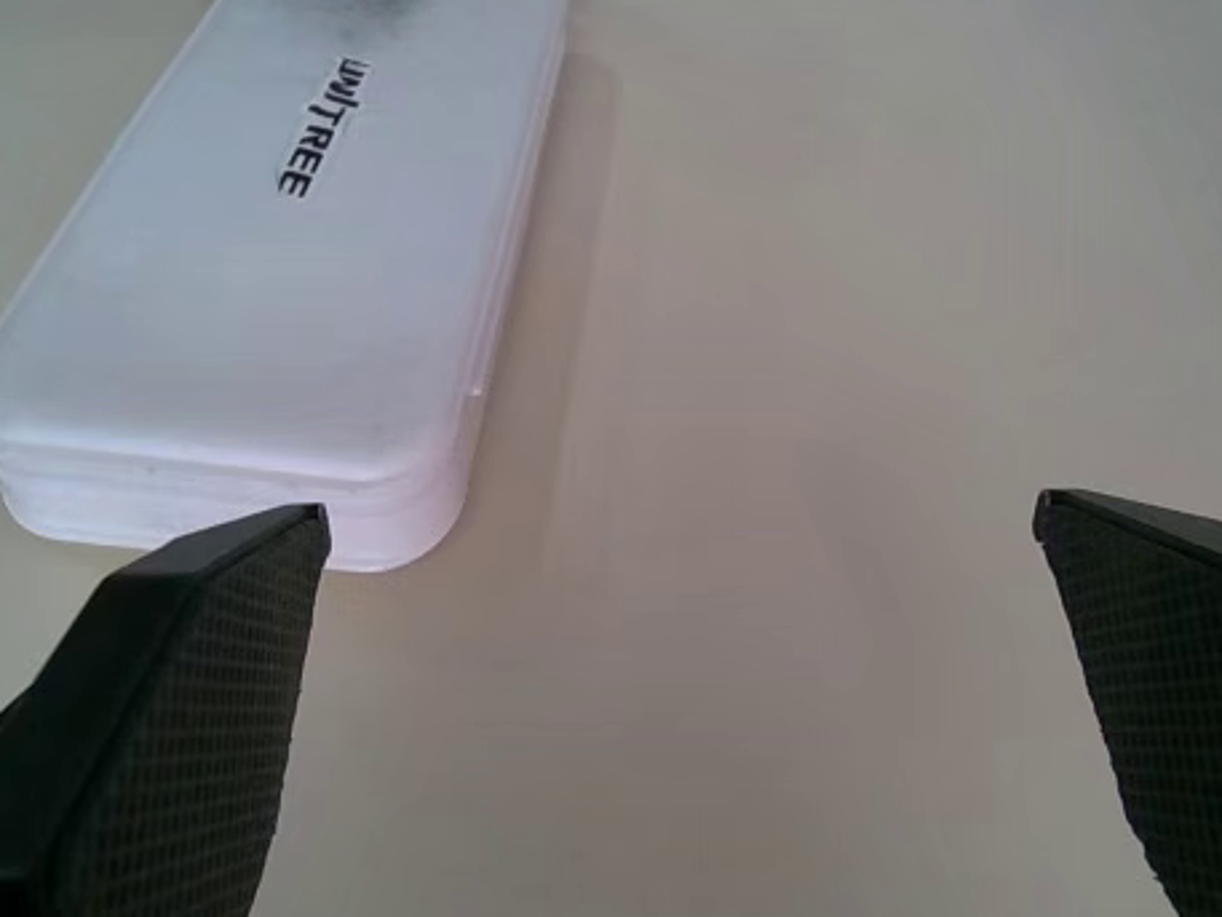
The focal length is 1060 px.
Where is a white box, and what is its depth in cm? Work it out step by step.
Pixel: (258, 319)
Edge pixels: (82, 197), (506, 291)
Apparent size = √((506 − 82)² + (291 − 197)²) = 434 px
Real size ≈ 7.1 cm
Depth = focal length × real size / apparent size = 1060 × 7.1 / 434 = 17.3 cm
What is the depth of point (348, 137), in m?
0.187
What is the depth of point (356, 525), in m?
0.154
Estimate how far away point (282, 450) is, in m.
0.144
